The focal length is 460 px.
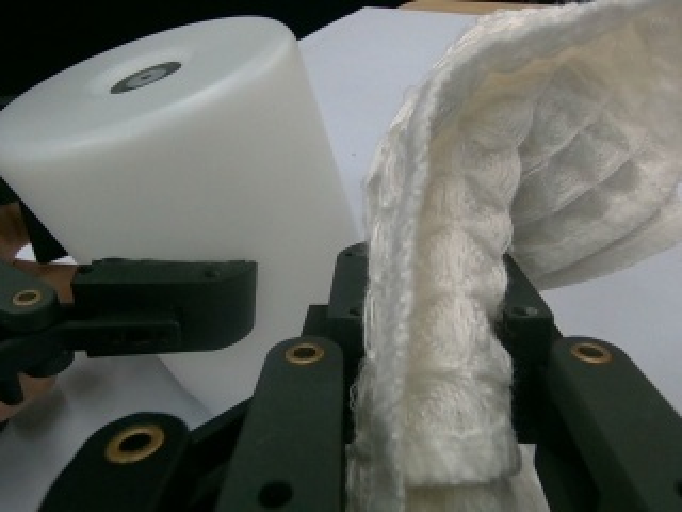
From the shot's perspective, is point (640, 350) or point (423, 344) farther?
point (640, 350)

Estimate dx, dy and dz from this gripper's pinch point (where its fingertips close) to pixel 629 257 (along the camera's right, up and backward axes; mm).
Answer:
(62, 6, -12)

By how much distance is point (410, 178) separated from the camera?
0.075 metres

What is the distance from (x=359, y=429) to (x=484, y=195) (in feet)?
0.154

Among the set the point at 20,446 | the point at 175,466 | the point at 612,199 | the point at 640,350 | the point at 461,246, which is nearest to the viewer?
the point at 175,466

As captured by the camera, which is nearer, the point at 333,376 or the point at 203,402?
the point at 333,376

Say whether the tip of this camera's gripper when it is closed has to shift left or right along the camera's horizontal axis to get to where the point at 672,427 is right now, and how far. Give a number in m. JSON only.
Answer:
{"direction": "right", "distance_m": 0.021}

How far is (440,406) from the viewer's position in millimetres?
68

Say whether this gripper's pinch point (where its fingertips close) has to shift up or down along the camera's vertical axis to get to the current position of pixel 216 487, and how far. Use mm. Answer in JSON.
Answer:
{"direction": "down", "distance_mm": 24}

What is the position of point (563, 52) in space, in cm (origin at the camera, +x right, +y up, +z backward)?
(4.3, 4.0, -8.6)

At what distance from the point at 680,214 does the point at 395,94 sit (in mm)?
283

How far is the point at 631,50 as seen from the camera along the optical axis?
0.087m

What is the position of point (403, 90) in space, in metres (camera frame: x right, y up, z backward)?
(0.051, 0.133, -0.369)

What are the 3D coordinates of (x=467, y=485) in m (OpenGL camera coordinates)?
(0.018, -0.033, -0.065)

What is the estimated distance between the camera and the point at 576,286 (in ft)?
0.621

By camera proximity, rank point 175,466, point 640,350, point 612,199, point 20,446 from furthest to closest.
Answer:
point 20,446, point 640,350, point 612,199, point 175,466

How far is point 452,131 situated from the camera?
0.084 m

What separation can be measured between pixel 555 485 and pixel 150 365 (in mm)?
202

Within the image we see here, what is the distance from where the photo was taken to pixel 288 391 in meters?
0.064

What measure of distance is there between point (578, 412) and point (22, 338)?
137 mm

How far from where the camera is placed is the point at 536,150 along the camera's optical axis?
100 mm

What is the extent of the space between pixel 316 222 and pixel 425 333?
0.091m

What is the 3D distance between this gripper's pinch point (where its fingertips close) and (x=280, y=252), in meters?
0.057

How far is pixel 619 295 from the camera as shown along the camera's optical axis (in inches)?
7.10

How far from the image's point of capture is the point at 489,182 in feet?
0.280

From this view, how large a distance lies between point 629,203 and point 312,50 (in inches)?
18.15

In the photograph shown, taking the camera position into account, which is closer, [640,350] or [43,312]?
[43,312]
